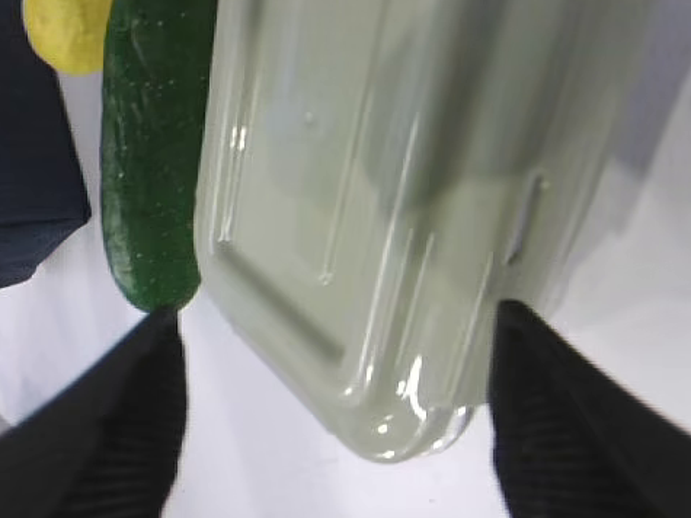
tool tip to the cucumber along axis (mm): 176
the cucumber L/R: left
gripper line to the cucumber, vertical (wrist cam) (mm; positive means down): -25
